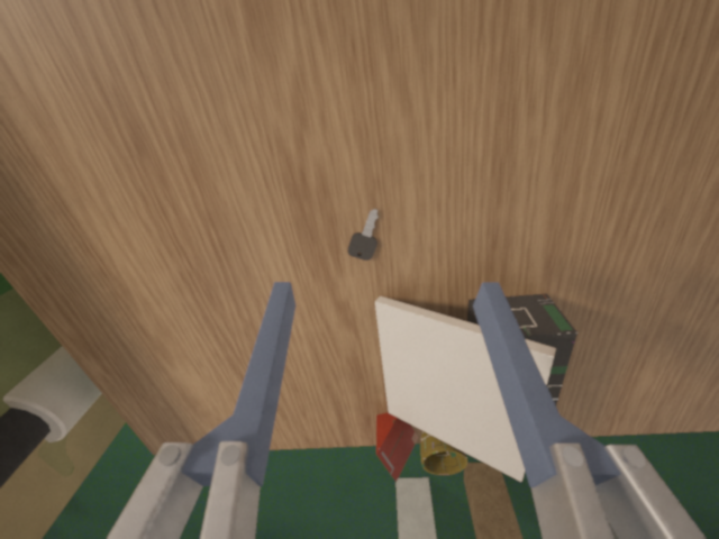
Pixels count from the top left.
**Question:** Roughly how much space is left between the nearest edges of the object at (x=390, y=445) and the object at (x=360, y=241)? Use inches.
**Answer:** 8.0

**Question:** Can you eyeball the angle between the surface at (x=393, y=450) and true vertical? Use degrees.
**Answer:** 35

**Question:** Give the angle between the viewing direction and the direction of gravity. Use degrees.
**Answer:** 31

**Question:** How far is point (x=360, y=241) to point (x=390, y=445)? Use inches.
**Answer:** 9.6

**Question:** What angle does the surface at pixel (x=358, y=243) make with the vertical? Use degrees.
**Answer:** 90

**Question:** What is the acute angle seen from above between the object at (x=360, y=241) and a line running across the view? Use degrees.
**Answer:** 72

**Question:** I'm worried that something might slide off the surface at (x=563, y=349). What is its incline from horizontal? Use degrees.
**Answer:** 0

